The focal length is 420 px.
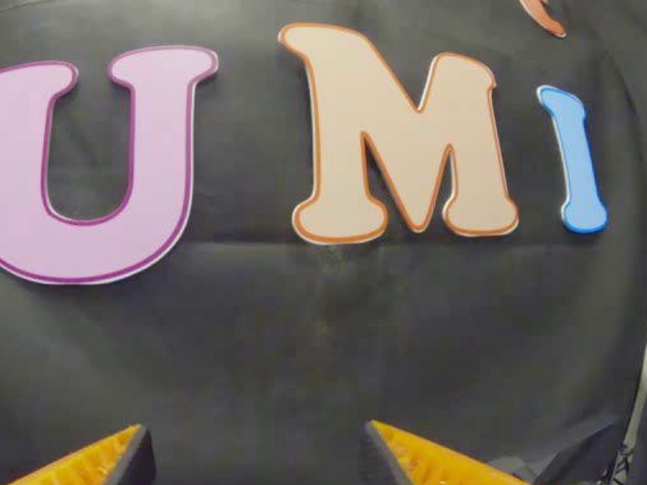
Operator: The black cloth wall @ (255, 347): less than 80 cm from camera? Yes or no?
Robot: Yes
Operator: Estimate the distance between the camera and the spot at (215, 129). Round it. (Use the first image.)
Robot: 38 cm
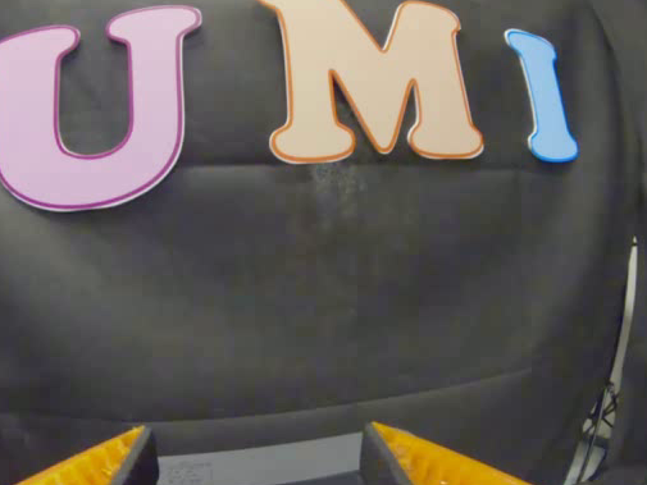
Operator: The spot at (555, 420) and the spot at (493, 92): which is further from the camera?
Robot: The spot at (555, 420)
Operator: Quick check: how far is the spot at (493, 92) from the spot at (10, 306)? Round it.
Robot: 73 cm
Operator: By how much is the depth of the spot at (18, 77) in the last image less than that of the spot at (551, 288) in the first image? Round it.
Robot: 16 cm
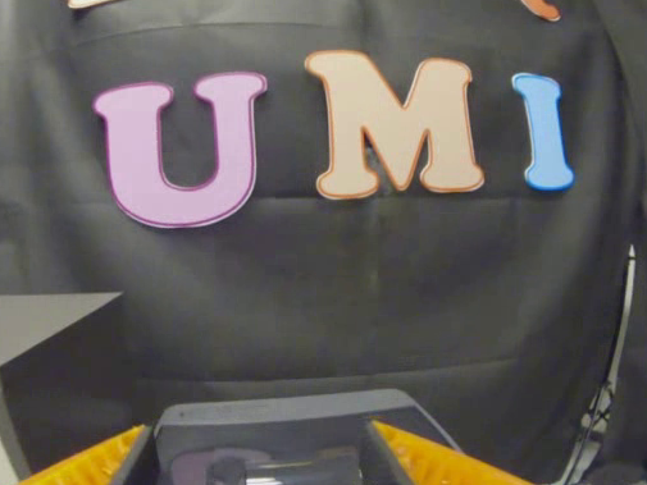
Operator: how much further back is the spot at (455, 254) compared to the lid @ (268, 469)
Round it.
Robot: 32 cm
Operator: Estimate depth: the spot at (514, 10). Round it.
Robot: 74 cm
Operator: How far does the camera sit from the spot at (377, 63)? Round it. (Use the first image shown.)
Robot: 45 cm
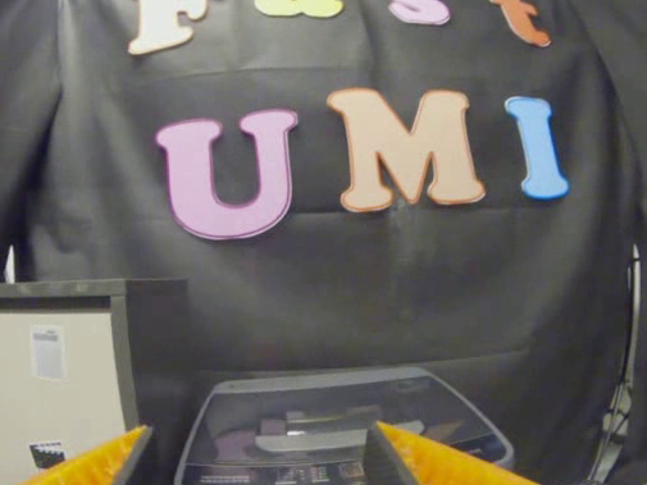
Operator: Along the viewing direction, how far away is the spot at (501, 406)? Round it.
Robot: 83 cm
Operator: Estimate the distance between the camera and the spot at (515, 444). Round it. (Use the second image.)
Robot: 62 cm
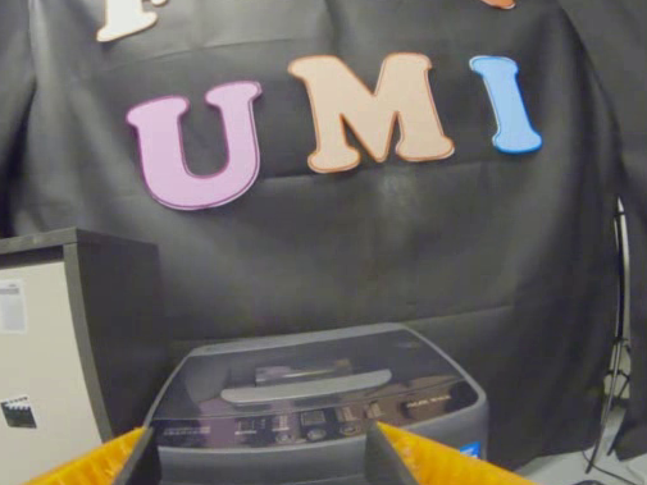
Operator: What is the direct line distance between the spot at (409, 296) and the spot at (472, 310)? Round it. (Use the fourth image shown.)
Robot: 15 cm
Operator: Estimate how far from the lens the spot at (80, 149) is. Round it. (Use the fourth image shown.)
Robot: 75 cm
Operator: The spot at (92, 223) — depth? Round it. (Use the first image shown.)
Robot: 34 cm
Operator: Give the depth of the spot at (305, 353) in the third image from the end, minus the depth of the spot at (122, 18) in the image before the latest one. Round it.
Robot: -12 cm
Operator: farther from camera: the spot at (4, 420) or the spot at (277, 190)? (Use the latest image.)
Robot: The spot at (277, 190)
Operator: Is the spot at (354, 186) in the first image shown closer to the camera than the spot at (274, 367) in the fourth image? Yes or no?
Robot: Yes
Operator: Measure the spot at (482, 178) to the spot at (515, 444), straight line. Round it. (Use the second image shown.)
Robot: 54 cm
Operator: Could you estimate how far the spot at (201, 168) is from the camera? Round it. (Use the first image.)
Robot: 37 cm
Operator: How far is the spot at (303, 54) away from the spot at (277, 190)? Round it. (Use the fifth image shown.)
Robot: 35 cm
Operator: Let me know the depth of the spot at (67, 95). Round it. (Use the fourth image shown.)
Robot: 75 cm
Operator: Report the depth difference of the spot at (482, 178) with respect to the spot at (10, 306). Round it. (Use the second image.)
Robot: 18 cm
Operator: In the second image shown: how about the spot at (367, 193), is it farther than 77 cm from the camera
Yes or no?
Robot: No
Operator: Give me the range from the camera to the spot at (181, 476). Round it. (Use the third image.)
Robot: 37 cm
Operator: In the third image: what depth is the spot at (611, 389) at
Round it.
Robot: 90 cm
